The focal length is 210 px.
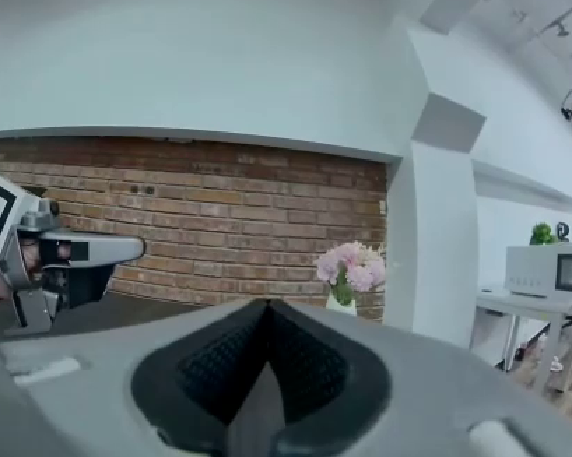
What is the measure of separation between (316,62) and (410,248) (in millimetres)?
930

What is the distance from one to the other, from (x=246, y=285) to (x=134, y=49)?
1224 millimetres

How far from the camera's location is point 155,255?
2.580ft

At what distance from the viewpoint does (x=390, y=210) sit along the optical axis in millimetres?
956

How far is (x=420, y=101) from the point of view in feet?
2.30

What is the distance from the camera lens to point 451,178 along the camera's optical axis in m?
0.83

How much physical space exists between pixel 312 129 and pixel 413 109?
1.513 feet

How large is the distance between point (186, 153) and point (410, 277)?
1077 millimetres

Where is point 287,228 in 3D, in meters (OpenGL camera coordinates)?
(0.006, -0.001, -0.892)

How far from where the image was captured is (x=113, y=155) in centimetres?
74.4

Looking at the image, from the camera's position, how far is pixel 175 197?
80.4cm

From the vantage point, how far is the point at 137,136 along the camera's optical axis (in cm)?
72.2

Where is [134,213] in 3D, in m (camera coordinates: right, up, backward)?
(-0.637, 0.046, -0.768)

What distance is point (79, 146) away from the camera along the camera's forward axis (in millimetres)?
701

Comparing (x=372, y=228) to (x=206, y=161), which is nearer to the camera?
(x=206, y=161)

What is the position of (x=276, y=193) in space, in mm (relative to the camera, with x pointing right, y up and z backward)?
(-41, 147, -885)

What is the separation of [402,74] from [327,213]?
75.6 centimetres

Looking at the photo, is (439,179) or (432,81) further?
(439,179)

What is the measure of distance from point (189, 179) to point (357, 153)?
731 mm

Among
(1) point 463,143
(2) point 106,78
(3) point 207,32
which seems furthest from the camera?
(1) point 463,143

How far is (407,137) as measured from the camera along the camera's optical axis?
2.664 ft

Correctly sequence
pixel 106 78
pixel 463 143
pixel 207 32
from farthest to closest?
pixel 463 143
pixel 207 32
pixel 106 78
